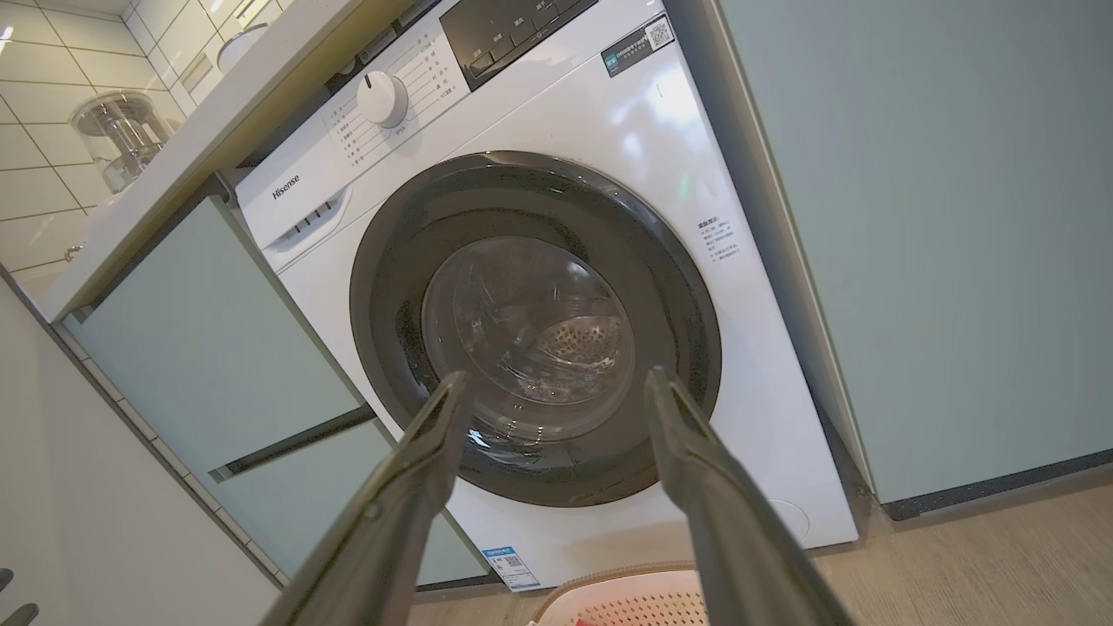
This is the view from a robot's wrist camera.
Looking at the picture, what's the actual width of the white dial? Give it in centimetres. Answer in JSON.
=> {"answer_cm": 6.1}
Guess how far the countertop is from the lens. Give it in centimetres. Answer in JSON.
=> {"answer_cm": 51.6}
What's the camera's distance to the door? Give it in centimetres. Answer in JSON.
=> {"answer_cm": 57.6}
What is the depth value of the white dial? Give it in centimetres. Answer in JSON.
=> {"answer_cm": 46.8}
